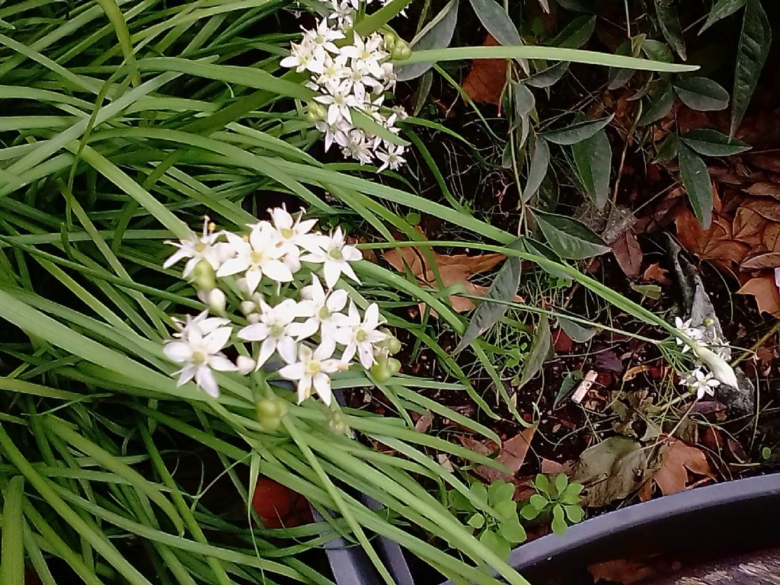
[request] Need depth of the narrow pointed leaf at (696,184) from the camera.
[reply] Around 27.7 cm
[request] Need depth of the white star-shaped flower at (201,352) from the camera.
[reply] Around 18.0 cm
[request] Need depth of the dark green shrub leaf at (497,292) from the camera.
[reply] Around 25.1 cm
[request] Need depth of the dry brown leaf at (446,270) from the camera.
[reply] Around 32.2 cm
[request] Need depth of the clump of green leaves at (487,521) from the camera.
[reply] Around 25.8 cm
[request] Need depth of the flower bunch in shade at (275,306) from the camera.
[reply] Around 18.9 cm
